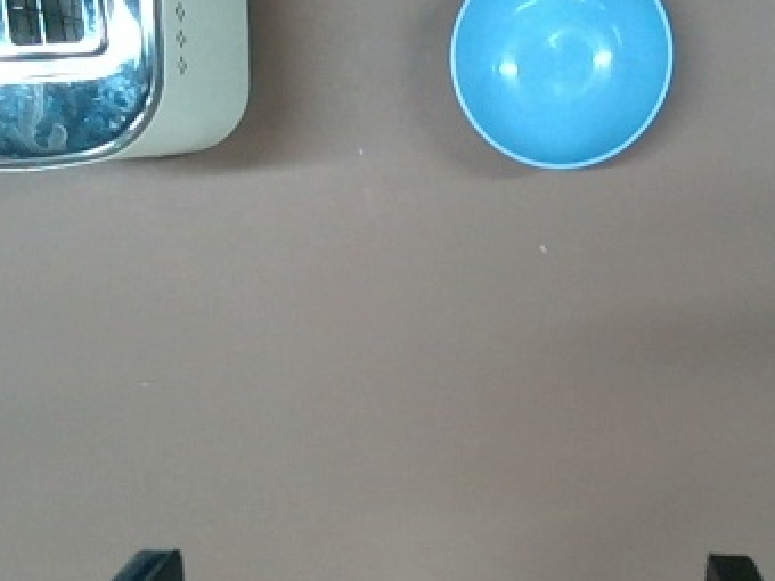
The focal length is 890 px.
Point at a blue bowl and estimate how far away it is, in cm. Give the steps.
Location: (561, 35)
Edge pixels: (452, 55), (671, 55)
Size in pixels = 671 − 452 = 219 px
Real size ≈ 13.5 cm
Distance from the camera = focal length × real size / size in pixels = 890 × 13.5 / 219 = 54.9 cm
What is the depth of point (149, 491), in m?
0.638
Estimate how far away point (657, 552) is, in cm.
64.4
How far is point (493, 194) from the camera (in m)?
0.604
